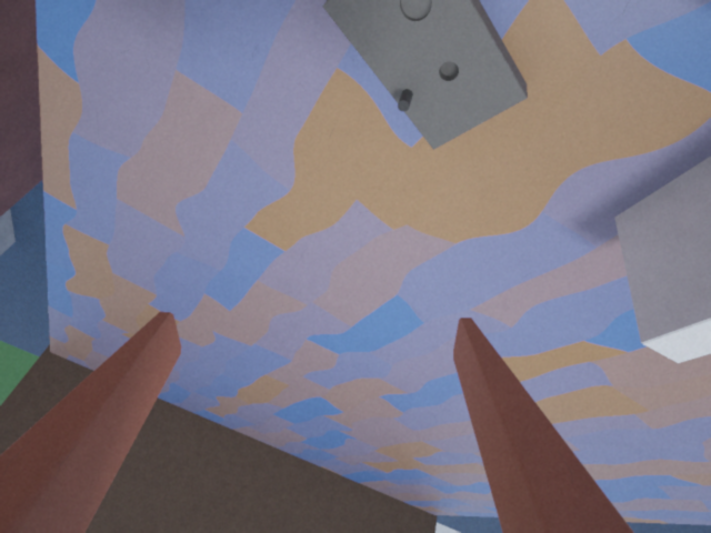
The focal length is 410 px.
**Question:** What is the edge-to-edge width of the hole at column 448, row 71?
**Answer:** About 11 mm

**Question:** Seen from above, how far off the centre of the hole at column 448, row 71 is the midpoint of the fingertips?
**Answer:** About 22 mm

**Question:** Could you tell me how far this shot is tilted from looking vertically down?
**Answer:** About 53 deg

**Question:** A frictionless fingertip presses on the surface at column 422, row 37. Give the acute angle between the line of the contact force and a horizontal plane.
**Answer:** About 90 deg

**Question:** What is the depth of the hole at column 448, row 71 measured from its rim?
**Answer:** About 7 mm

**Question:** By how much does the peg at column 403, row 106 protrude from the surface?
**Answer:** About 14 mm

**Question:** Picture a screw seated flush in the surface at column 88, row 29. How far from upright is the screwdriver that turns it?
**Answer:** About 0 deg

